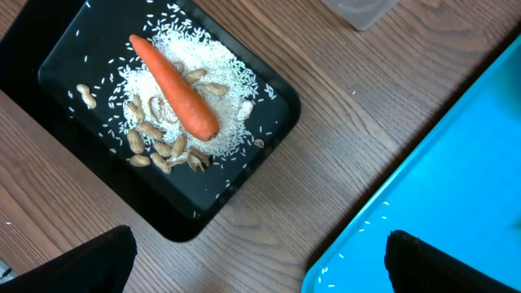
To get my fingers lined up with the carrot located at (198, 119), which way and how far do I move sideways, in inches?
left: 2.2 in

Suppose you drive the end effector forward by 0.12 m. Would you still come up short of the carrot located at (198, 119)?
yes

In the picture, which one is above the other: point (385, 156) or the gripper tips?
point (385, 156)

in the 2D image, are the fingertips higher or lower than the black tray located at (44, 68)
lower

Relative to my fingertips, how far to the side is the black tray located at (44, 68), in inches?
left: 9.4 in

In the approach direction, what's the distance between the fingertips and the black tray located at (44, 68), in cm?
approx. 22.5 cm

